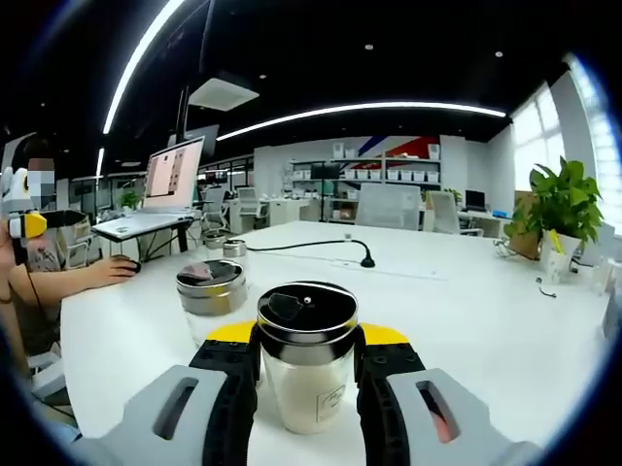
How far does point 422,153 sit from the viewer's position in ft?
13.77

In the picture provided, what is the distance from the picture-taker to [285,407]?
97mm

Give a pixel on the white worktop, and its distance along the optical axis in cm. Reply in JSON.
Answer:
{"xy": [466, 320], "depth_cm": 22.9}

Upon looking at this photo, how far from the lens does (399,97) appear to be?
3012mm

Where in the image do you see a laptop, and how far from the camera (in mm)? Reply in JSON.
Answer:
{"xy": [166, 189], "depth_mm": 569}

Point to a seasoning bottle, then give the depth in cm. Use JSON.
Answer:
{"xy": [307, 365], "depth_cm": 8.3}

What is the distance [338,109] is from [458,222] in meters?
2.95

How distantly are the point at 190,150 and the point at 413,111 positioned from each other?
15.941 ft

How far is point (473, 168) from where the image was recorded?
3522 mm

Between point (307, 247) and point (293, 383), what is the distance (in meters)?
0.58

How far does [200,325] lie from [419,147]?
17.704 feet

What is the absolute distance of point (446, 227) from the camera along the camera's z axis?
1.63 metres

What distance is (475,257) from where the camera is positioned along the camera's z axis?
19.95 inches

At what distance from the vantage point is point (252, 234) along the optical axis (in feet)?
2.85

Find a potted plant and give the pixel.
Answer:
(563,210)

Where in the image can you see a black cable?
(367,261)

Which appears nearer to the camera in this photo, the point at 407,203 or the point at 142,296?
the point at 142,296

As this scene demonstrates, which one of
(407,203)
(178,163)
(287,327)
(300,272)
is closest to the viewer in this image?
(287,327)

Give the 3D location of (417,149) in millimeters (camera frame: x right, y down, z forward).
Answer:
(2664, -2042, 4241)

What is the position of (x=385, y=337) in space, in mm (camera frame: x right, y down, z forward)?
(36, 50, 83)

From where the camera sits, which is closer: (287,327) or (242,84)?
(287,327)

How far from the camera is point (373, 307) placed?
12.19 inches
